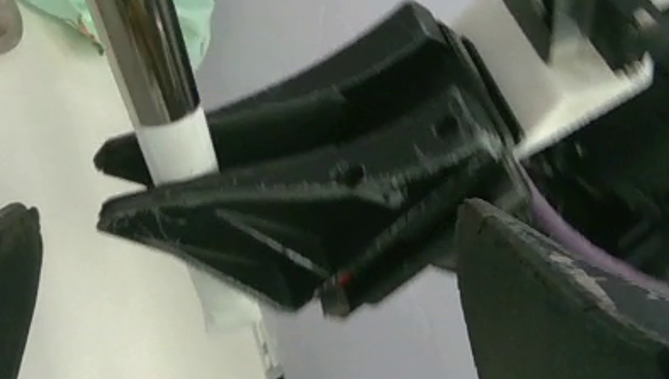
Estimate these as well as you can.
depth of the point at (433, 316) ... 74 cm
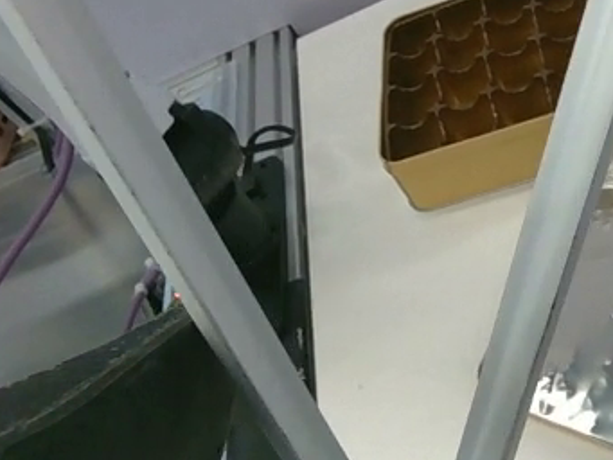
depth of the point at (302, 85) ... 79 cm
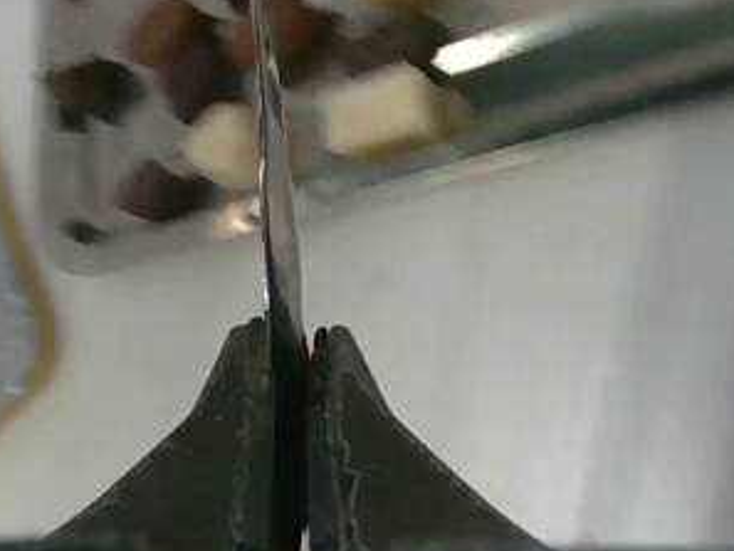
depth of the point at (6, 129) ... 48 cm
